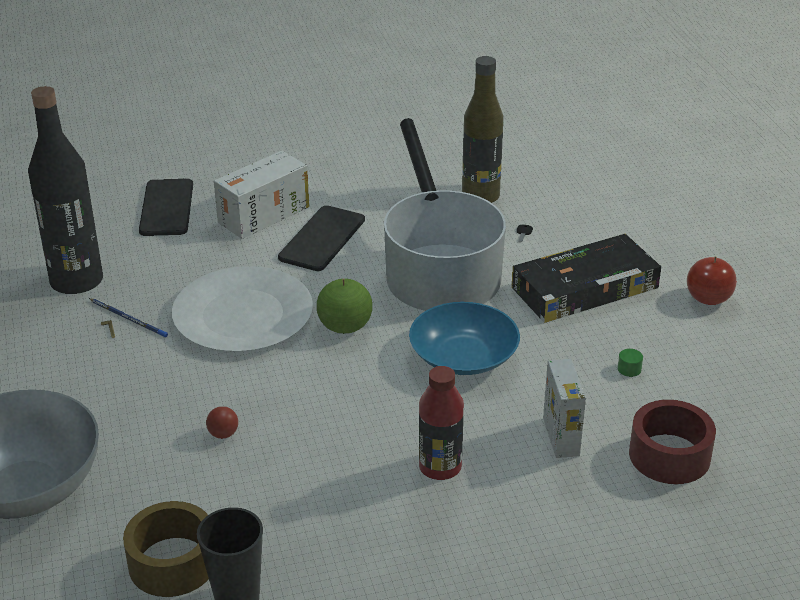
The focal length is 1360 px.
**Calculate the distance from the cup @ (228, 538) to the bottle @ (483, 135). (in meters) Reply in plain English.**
I get 0.82 m.

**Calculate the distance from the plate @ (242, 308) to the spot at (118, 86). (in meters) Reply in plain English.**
I get 0.72 m.

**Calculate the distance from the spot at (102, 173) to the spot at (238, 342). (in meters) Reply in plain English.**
I get 0.52 m.

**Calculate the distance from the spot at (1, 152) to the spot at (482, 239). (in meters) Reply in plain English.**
I get 0.83 m.

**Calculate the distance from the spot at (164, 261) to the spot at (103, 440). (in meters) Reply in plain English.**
I get 0.38 m.

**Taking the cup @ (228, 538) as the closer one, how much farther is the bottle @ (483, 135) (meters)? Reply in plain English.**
It's 0.58 m farther away.

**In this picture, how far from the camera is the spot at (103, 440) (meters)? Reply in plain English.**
1.68 m, roughly.

